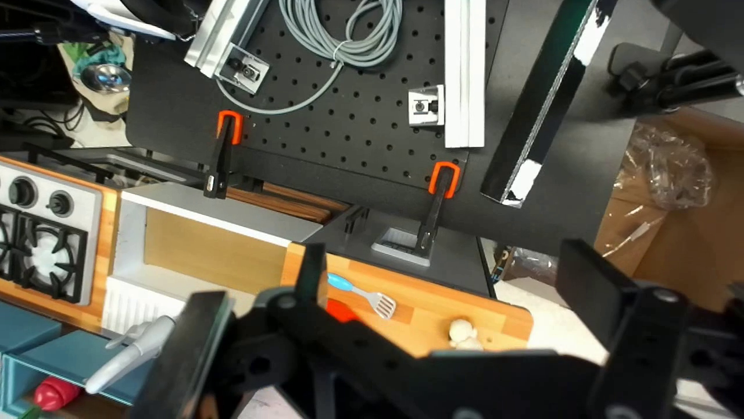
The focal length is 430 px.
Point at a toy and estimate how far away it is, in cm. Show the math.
Location: (462, 331)
Endpoints: (448, 333), (477, 335)
Size in pixels = √((477 - 448)² + (335 - 333)²) = 29 px
Physical size ≈ 4.2 cm
Depth = focal length · physical size / size in pixels = 430 · 4.2 / 29 = 62.3 cm
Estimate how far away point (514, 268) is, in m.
0.928
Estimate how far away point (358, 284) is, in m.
0.687
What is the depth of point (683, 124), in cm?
87.7
